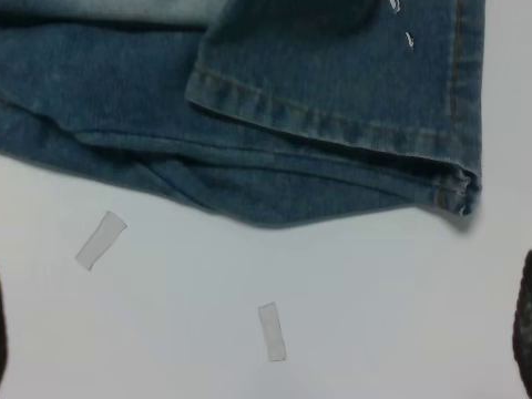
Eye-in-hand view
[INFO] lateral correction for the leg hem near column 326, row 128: Right
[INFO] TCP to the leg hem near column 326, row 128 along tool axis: 20 cm
